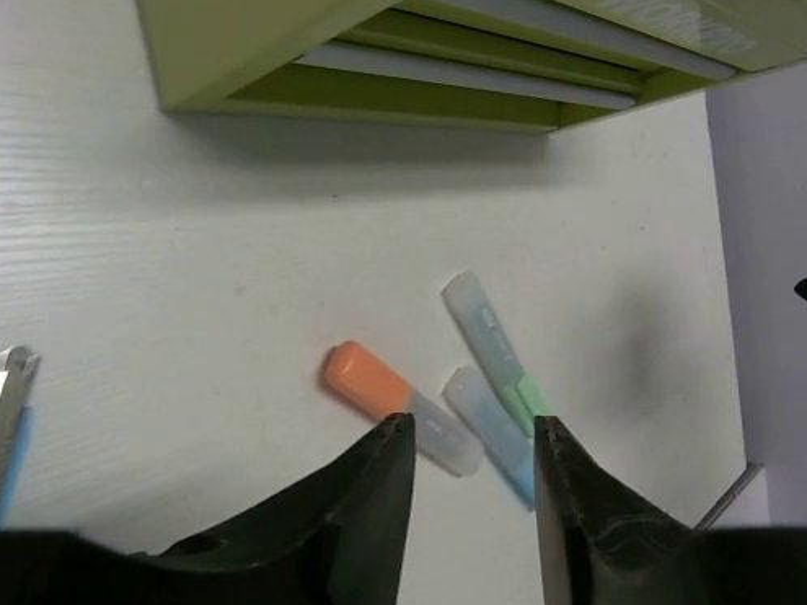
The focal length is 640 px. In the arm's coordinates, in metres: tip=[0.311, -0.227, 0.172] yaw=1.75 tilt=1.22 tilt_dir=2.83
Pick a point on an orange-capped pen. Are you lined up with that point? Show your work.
Orange-capped pen: at (356, 375)
Where the gripper would land if lowered straight down: (162, 423)
Offset right in the image ≈ 0.080 m
Offset up in the image ≈ 0.021 m
Image right, in the arm's axes = (cos(yaw), sin(yaw)) = (cos(1.75), sin(1.75)) = (-0.178, 0.984)
Image up, in the arm's axes = (-sin(yaw), cos(yaw)) = (-0.984, -0.178)
Move = offset right × image right + offset up × image up = 0.080 × (-0.178, 0.984) + 0.021 × (-0.984, -0.178) = (-0.035, 0.075) m
New position = tip + move = (0.311, -0.227) + (-0.035, 0.075) = (0.276, -0.152) m
Distance to move = √((-0.035)² + 0.075²) = 0.083 m
Lined up (within 0.02 m)? 0.083 ≥ 0.02, so no
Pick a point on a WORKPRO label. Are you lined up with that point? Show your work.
WORKPRO label: at (679, 20)
Where the gripper would land if lowered straight down: (162, 423)
Offset right in the image ≈ 0.108 m
Offset up in the image ≈ 0.152 m
Image right, in the arm's axes = (cos(yaw), sin(yaw)) = (cos(1.75), sin(1.75)) = (-0.178, 0.984)
Image up, in the arm's axes = (-sin(yaw), cos(yaw)) = (-0.984, -0.178)
Move = offset right × image right + offset up × image up = 0.108 × (-0.178, 0.984) + 0.152 × (-0.984, -0.178) = (-0.169, 0.079) m
New position = tip + move = (0.311, -0.227) + (-0.169, 0.079) = (0.142, -0.148) m
Distance to move = √((-0.169)² + 0.079²) = 0.187 m
Lined up (within 0.02 m)? 0.187 ≥ 0.02, so no
